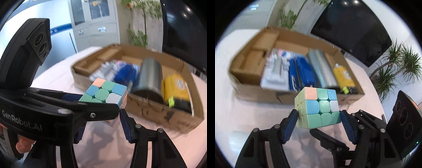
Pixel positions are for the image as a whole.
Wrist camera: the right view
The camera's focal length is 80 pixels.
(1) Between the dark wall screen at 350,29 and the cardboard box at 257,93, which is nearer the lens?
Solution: the cardboard box
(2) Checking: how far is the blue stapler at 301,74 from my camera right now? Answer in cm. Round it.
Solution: 18 cm
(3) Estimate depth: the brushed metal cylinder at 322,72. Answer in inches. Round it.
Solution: 8 in
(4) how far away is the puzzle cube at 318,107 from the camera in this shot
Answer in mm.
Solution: 102 mm
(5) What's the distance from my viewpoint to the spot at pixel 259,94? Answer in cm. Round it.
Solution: 13 cm
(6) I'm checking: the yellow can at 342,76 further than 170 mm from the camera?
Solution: yes
